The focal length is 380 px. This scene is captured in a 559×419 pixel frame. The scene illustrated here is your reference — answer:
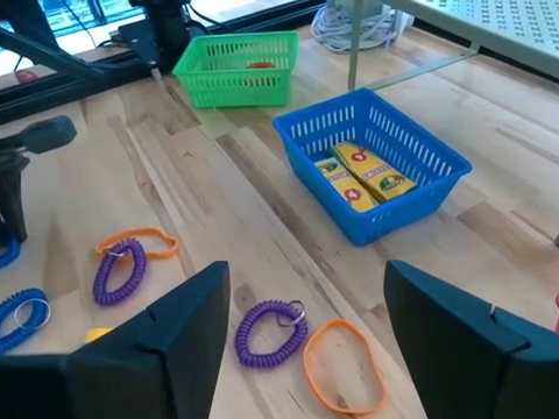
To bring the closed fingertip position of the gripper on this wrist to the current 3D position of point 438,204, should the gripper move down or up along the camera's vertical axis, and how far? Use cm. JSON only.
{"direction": "up", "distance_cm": 2.3}

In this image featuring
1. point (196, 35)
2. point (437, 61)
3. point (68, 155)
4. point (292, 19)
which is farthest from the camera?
point (292, 19)

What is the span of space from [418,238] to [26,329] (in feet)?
1.070

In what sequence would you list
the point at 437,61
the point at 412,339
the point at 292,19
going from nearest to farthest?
the point at 412,339 → the point at 437,61 → the point at 292,19

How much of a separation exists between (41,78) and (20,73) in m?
0.085

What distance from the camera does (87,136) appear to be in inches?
19.16

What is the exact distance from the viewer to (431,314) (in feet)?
0.263

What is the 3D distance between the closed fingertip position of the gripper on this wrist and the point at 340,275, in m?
0.206

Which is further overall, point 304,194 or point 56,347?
point 304,194

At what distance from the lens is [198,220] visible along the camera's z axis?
366 millimetres

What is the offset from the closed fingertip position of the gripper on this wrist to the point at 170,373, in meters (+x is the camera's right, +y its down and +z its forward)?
(-0.028, 0.008, -0.049)

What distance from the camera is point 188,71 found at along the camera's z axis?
1.638ft

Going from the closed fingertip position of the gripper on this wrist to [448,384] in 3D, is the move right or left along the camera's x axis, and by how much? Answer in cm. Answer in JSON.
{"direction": "right", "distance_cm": 2.3}

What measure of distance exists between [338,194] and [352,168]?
0.296 feet

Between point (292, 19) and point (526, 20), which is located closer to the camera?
point (526, 20)

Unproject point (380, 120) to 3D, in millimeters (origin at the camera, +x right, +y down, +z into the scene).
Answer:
(103, -91, 385)

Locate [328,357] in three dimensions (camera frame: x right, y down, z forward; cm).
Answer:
(3.5, 10.3, 26.2)

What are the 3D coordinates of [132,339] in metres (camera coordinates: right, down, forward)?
(-0.024, 0.021, 0.062)

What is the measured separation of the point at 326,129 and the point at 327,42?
0.901ft

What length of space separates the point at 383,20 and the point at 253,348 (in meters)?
0.505

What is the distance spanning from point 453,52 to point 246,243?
1.459 ft

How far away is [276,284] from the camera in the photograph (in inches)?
12.10

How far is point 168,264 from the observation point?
332 mm

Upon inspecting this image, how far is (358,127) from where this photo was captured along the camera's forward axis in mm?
412

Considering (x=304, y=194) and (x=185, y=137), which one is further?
(x=185, y=137)

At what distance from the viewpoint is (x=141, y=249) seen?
12.99 inches

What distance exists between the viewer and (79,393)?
37 millimetres
